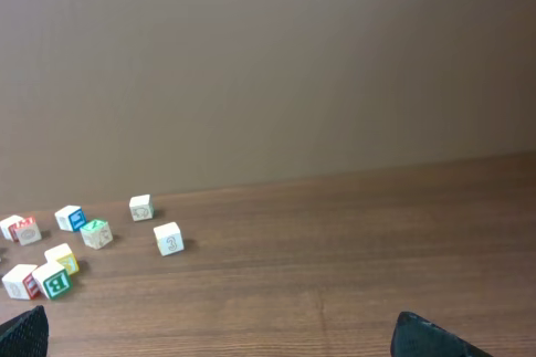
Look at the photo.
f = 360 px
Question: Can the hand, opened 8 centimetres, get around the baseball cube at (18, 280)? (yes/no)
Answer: yes

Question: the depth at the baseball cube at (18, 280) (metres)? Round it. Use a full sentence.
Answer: The baseball cube at (18, 280) sits 0.41 metres from the camera.

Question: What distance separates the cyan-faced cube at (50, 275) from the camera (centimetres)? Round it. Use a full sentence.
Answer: The depth of the cyan-faced cube at (50, 275) is 42 centimetres.

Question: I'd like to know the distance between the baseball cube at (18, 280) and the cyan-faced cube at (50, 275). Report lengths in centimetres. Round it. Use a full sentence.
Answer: The actual distance between the baseball cube at (18, 280) and the cyan-faced cube at (50, 275) is close to 4 centimetres.

